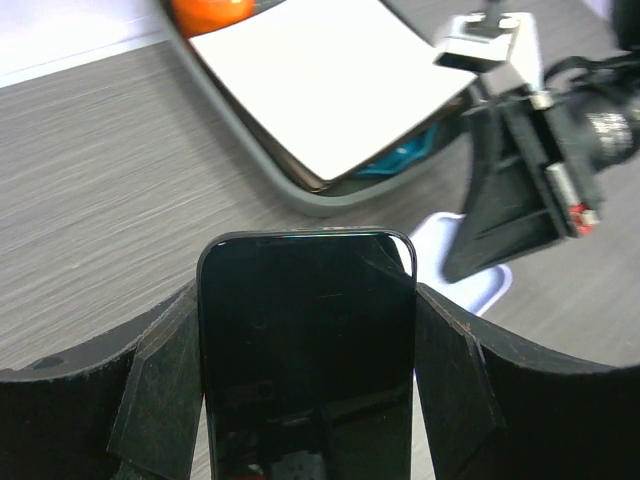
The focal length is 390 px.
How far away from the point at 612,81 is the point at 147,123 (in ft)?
1.337

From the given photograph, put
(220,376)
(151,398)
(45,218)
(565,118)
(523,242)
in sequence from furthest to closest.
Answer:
(45,218)
(523,242)
(565,118)
(220,376)
(151,398)

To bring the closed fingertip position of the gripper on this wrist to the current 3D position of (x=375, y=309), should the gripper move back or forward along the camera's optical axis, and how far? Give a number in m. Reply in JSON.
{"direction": "back", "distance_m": 0.021}

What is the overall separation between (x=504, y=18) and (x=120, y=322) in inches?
14.16

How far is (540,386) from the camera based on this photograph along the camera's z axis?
61mm

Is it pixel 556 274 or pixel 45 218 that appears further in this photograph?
pixel 556 274

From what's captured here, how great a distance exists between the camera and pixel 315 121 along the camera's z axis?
14.74 inches

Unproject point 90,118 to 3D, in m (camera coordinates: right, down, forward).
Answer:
(-0.243, -0.130, 0.410)

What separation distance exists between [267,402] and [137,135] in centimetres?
37.4

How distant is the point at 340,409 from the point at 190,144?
1.176 feet

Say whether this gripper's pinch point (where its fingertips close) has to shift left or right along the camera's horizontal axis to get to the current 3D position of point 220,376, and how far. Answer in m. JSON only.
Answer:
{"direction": "left", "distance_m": 0.027}

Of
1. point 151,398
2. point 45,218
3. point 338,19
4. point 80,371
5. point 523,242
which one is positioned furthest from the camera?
point 338,19

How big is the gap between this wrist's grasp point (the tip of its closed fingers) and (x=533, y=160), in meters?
0.174

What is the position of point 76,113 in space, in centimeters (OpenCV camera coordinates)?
(-25.8, -13.6, 41.0)

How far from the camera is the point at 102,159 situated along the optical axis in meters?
0.392

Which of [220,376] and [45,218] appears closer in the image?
[220,376]

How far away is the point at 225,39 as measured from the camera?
398 millimetres

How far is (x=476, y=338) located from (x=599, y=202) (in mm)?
200

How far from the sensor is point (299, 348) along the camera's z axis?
0.405ft

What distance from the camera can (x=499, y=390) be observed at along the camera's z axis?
2.94 inches

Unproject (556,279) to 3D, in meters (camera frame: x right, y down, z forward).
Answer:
(0.250, 0.040, 0.413)

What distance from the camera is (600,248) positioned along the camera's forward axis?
0.438 metres

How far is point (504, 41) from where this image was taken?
0.768 feet

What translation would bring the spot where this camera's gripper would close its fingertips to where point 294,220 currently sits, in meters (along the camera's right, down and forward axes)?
(-0.023, -0.040, 0.246)

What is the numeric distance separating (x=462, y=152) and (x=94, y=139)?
40.7 cm

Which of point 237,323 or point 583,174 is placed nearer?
point 237,323

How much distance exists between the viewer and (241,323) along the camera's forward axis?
0.120 metres
